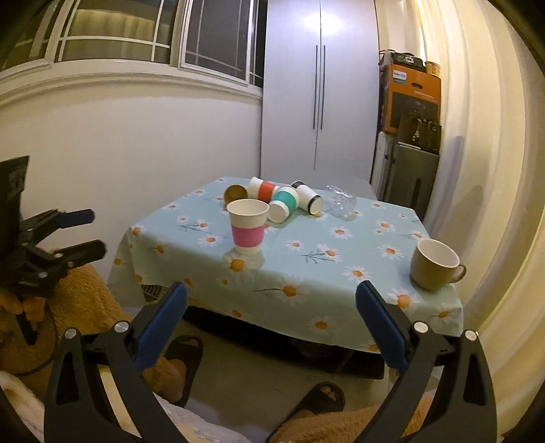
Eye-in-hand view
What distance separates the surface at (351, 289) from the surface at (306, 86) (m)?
~1.732 meters.
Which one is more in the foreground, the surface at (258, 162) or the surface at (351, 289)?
The surface at (351, 289).
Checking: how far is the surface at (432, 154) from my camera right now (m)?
~0.937 meters.
